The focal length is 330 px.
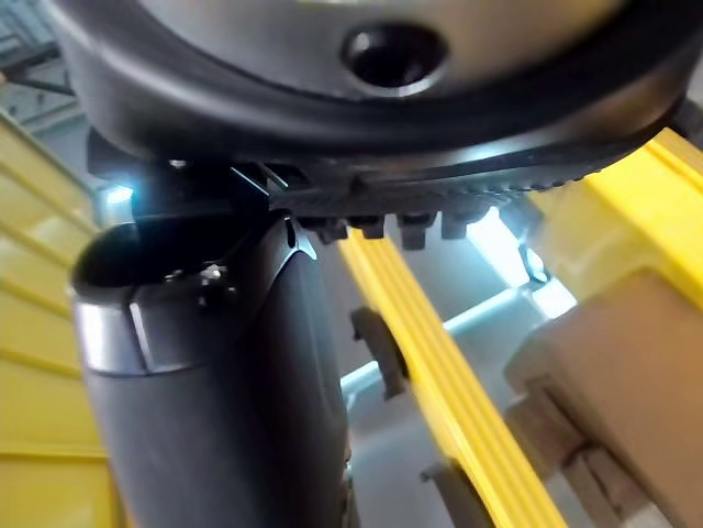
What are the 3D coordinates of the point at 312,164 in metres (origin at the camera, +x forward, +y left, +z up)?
(0.058, 0.008, 0.018)

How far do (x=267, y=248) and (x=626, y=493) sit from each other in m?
0.669

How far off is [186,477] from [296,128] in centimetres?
5.6

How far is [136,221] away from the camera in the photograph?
0.199ft

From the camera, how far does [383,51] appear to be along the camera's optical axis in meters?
0.045

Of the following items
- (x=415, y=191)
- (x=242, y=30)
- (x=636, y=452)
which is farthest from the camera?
(x=636, y=452)

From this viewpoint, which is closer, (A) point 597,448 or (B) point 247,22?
(B) point 247,22

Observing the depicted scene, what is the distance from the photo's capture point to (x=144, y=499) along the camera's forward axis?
0.053 meters

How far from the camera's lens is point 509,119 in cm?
5.0

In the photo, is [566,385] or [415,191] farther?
[566,385]

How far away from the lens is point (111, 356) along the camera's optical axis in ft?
0.153

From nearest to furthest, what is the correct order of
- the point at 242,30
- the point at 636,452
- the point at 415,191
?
the point at 242,30 < the point at 415,191 < the point at 636,452

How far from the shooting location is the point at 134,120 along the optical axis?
51 mm

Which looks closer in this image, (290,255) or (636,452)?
(290,255)

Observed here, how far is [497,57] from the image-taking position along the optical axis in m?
0.046

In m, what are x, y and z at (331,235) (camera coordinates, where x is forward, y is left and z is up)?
(0.108, 0.009, 0.011)

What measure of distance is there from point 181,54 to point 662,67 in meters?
0.067

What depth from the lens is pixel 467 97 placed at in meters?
0.050

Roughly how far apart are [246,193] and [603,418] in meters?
0.666

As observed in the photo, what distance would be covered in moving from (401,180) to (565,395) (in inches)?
25.14

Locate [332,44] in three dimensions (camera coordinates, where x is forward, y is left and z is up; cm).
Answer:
(4.4, 0.4, 3.0)

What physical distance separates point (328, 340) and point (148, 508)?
0.048 metres

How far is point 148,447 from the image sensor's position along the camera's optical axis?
50 mm
